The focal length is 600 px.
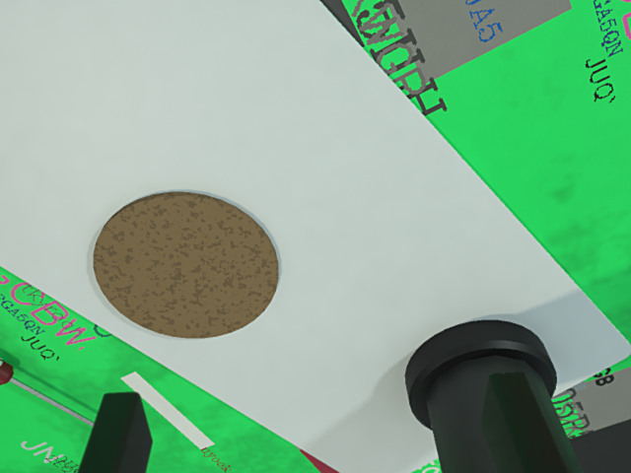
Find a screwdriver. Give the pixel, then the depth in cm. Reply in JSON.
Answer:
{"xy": [8, 377], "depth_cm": 35.9}

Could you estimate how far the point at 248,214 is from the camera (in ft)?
1.009

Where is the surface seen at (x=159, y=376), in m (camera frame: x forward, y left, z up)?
(0.379, 0.098, -0.088)

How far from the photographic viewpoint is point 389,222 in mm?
313

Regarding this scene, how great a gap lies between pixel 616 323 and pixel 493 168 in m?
0.144

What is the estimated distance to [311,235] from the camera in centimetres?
31.6

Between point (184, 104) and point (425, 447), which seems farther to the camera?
point (425, 447)

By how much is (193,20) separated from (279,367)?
0.213 meters

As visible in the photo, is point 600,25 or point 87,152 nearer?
point 600,25

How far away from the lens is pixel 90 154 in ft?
0.934

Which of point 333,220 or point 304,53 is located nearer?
point 304,53

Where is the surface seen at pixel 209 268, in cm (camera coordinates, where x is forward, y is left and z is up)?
(32.2, 5.7, -1.7)

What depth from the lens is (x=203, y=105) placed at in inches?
10.73

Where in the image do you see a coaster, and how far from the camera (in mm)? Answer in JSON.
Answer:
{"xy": [185, 265], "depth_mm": 320}

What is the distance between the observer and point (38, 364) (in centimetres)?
36.9

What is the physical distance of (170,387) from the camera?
0.386 m

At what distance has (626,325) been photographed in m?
0.366

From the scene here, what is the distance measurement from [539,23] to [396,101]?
68 mm

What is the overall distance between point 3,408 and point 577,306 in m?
0.365
